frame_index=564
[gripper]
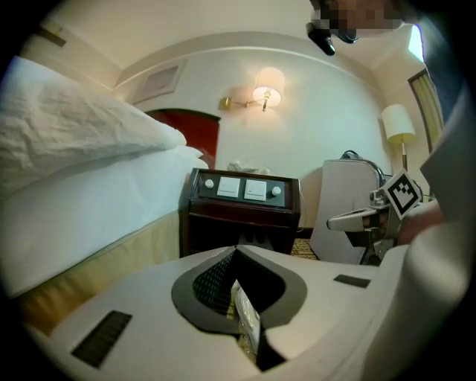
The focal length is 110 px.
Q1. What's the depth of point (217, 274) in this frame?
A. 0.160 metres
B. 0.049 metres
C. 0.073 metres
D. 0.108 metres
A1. C.

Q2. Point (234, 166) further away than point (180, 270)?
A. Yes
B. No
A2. A.

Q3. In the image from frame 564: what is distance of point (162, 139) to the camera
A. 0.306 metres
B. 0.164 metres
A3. A.

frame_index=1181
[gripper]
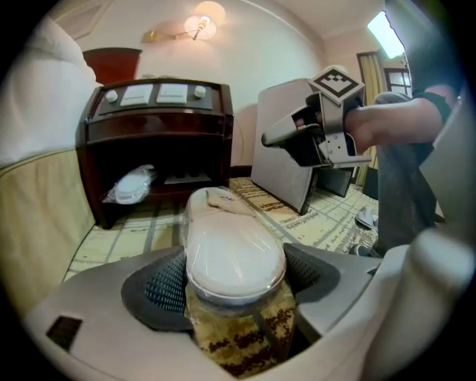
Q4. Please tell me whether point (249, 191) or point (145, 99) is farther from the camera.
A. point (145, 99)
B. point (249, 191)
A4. B.

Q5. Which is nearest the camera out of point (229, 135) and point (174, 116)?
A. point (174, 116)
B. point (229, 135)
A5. A.

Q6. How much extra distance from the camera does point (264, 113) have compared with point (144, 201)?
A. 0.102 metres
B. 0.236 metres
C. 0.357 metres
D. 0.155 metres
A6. C.

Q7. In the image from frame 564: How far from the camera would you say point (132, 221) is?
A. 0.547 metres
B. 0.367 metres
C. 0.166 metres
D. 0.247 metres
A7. D.

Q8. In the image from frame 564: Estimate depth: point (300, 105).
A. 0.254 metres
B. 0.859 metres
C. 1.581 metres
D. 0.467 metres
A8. B.

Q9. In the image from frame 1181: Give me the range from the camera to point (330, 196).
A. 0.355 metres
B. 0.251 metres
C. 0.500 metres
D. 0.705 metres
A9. D.

